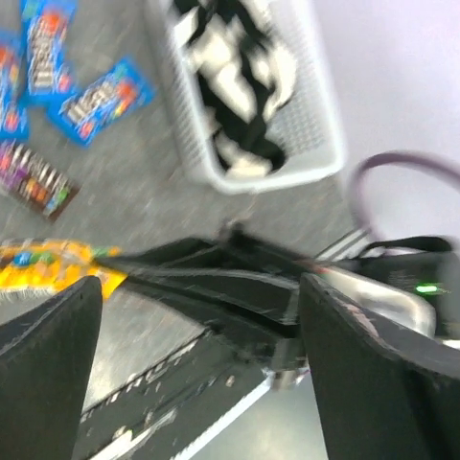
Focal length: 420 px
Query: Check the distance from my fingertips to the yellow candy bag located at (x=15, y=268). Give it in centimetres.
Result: 12.7 centimetres
